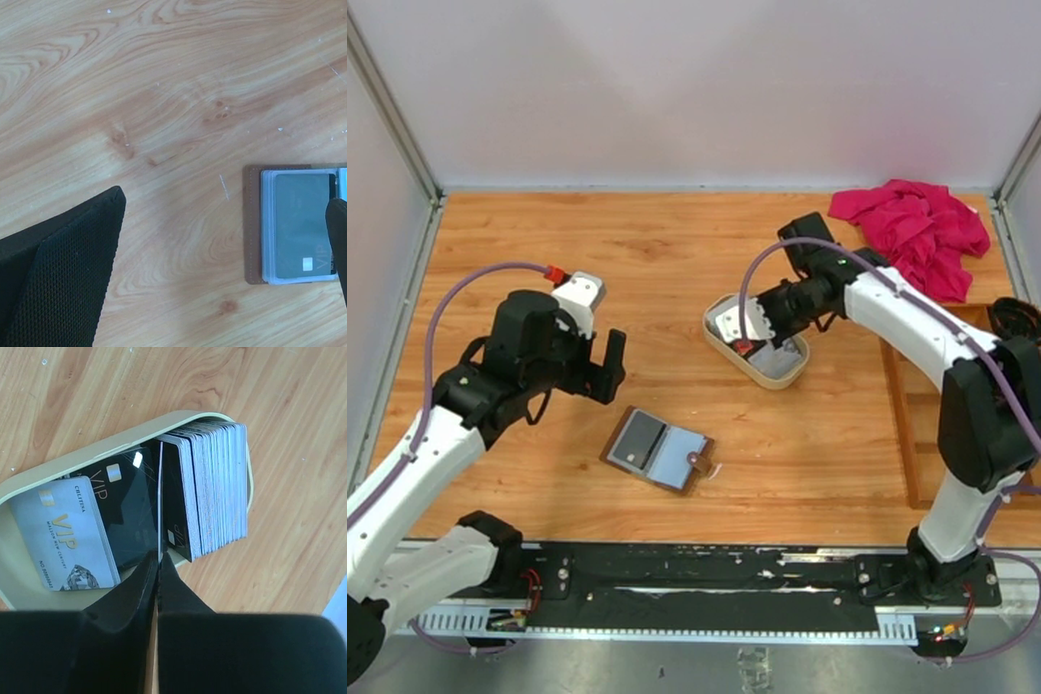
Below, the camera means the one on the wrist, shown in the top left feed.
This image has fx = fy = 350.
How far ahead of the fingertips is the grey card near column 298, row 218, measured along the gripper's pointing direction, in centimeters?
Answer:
Looks like 6.6 centimeters.
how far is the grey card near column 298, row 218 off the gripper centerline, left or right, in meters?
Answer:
Probably 0.059 meters to the right.
